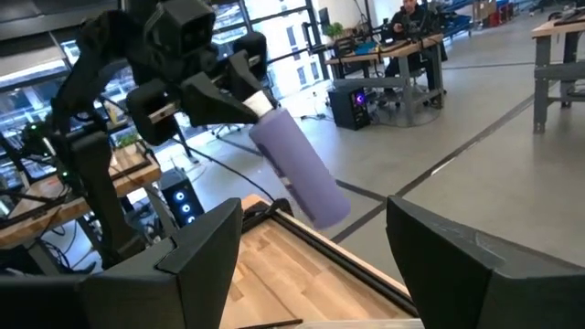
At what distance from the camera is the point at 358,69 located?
12.957ft

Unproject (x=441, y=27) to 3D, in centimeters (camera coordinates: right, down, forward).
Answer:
(161.3, -145.4, 320.0)

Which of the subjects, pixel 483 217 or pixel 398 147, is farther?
pixel 398 147

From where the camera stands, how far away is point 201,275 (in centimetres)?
6.9

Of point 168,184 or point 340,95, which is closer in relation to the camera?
point 168,184

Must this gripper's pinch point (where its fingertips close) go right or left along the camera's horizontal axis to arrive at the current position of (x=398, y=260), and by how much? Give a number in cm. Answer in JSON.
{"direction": "right", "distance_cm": 2.5}

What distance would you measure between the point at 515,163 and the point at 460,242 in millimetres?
2704

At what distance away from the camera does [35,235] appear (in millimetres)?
1438

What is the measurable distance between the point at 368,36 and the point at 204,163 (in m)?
2.780

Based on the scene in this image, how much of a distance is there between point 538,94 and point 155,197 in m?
2.998

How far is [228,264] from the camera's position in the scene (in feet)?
0.288

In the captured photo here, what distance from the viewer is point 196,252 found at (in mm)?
66

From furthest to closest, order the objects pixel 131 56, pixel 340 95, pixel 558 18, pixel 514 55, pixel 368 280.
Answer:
pixel 514 55
pixel 340 95
pixel 558 18
pixel 368 280
pixel 131 56

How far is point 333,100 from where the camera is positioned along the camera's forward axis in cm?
384.7

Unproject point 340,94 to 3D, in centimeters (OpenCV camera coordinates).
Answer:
(59.9, -83.4, 367.2)

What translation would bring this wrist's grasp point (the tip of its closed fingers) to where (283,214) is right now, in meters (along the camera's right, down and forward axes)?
(-0.033, 0.127, 0.732)

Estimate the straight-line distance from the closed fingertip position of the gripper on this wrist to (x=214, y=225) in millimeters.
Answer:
43

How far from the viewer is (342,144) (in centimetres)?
344.1

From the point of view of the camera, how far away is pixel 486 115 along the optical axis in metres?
3.039

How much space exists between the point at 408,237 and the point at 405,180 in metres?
2.506

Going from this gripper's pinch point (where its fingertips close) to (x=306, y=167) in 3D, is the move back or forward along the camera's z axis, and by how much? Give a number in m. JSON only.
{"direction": "forward", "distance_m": 0.204}

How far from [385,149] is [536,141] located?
1.216m

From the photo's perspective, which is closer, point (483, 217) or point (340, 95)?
point (483, 217)

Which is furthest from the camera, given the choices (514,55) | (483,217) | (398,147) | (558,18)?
(514,55)

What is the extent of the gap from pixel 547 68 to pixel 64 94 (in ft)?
9.902

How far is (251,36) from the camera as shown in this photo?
0.366 metres

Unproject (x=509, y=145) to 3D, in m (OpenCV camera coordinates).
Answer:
(1.798, -0.137, 2.441)
